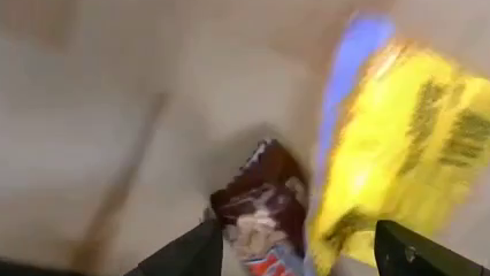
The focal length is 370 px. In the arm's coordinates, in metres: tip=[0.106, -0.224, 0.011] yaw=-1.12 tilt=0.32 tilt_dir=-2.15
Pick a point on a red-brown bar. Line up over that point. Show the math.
Red-brown bar: at (273, 251)
Going straight down, the gripper lands at: (298, 223)
Error right in the image ≈ -0.007 m
Error up in the image ≈ -0.011 m
Image right, in the arm's axes = (cos(yaw), sin(yaw)) = (cos(-1.12), sin(-1.12)) = (0.436, -0.900)
Image up, in the arm's axes = (-sin(yaw), cos(yaw)) = (0.900, 0.436)
Move = error right × image right + error up × image up = -0.007 × (0.436, -0.900) + (-0.011) × (0.900, 0.436) = (-0.013, 0.002) m
Goal = tip + move = (0.106, -0.224) + (-0.013, 0.002) = (0.093, -0.222) m
Distance to move = √((-0.013)² + 0.002²) = 0.013 m
Lined up to begin with (within 0.02 m)? 0.013 < 0.02, so yes
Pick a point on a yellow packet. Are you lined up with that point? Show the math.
Yellow packet: at (412, 147)
Going straight down, the gripper lands at: (298, 223)
Error right in the image ≈ 0.031 m
Error up in the image ≈ 0.025 m
Image right, in the arm's axes = (cos(yaw), sin(yaw)) = (cos(-1.12), sin(-1.12)) = (0.436, -0.900)
Image up, in the arm's axes = (-sin(yaw), cos(yaw)) = (0.900, 0.436)
Move = error right × image right + error up × image up = 0.031 × (0.436, -0.900) + 0.025 × (0.900, 0.436) = (0.036, -0.017) m
Goal = tip + move = (0.106, -0.224) + (0.036, -0.017) = (0.142, -0.241) m
Distance to move = √(0.036² + (-0.017)²) = 0.040 m
Lined up (within 0.02 m)? 0.040 ≥ 0.02, so no
